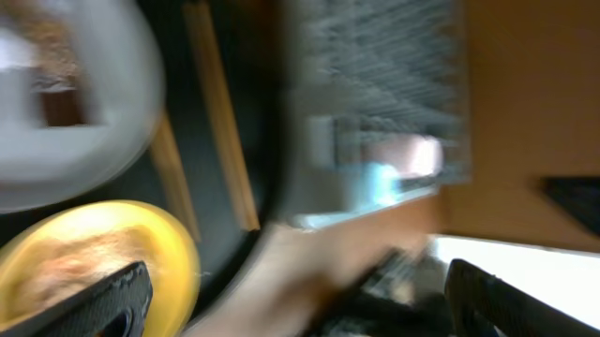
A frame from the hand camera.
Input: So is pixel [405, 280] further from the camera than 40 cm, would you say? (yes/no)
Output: Yes.
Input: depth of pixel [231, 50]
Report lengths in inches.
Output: Pixel [231, 50] is at a depth of 13.5 in.
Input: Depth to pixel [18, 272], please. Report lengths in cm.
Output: The range from the camera to pixel [18, 272] is 18.8 cm.
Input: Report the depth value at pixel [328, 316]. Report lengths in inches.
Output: From where the picture was taken, pixel [328, 316] is about 18.2 in away.
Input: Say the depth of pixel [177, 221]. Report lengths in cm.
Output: In this image, the depth of pixel [177, 221] is roughly 28.8 cm.
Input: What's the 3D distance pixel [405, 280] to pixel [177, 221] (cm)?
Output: The distance of pixel [405, 280] from pixel [177, 221] is about 51.3 cm.
